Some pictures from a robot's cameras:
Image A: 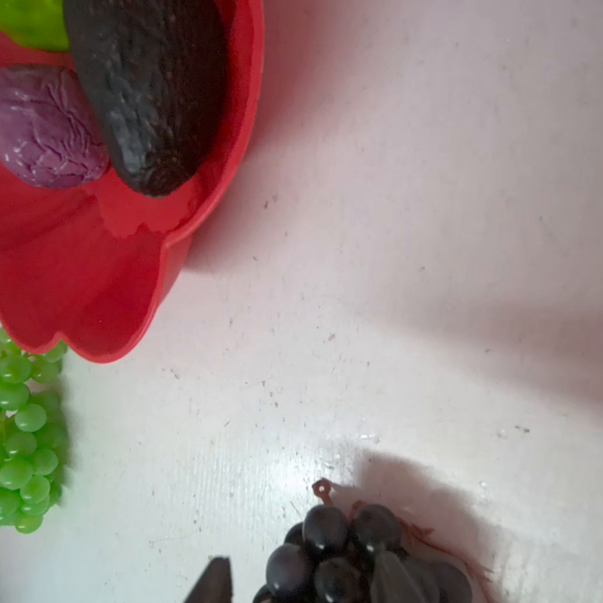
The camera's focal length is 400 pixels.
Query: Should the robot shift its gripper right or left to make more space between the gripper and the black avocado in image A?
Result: right
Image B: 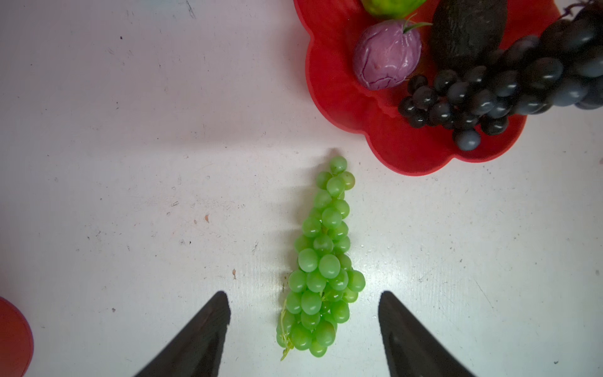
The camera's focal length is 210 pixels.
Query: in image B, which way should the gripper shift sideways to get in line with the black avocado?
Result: right
